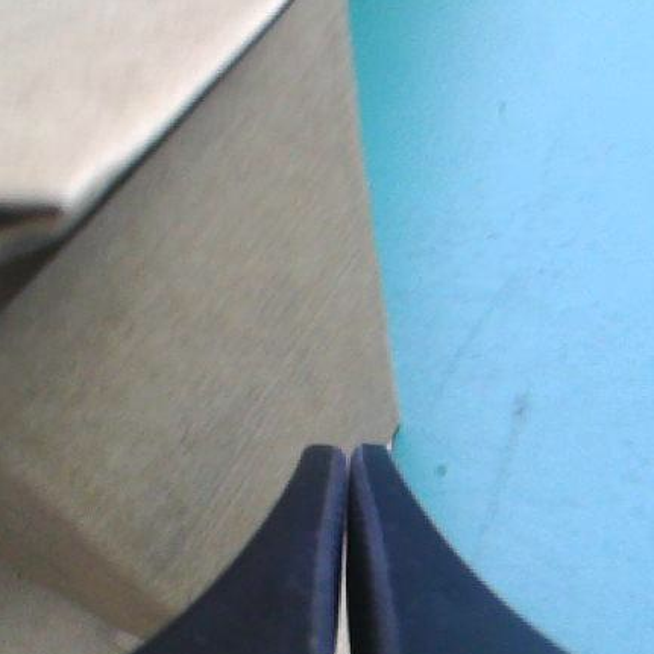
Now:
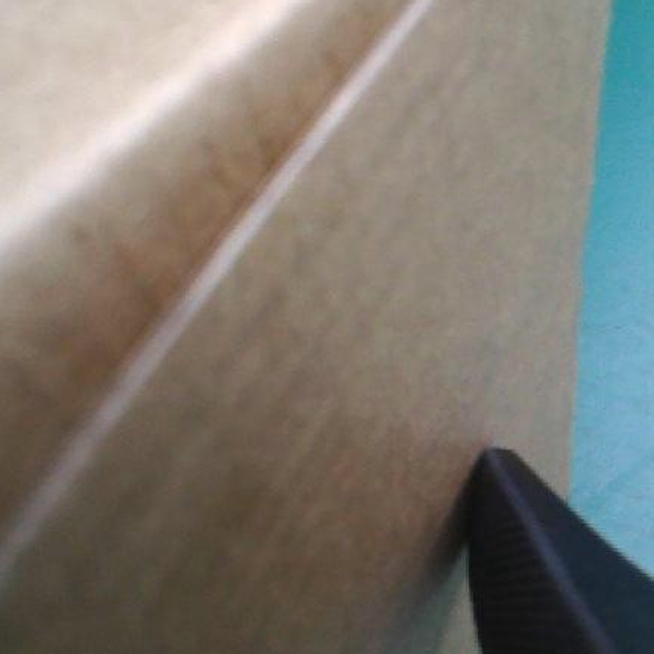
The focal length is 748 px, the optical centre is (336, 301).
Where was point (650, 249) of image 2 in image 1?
[437, 190]
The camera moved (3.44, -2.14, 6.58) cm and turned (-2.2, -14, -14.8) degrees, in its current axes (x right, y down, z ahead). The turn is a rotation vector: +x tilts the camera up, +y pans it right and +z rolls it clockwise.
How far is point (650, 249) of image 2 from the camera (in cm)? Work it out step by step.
In image 1: (437, 190)
Lens distortion: small
Without the rotation = (437, 190) rotated by (2.2, 14, 14.8) degrees = (664, 208)
Disparity in y = 208 - 249 = -41 px
Pixels from centre = 208 - 301 = -93 px
Depth = (focal length * move down - pixels from centre * move ahead) / disparity = (748 * (-2.14) - (-93) * 6.58) / (-41) = (-1600.72 - (-611.94)) / (-41) = -988.78 / (-41) = 24.1 cm
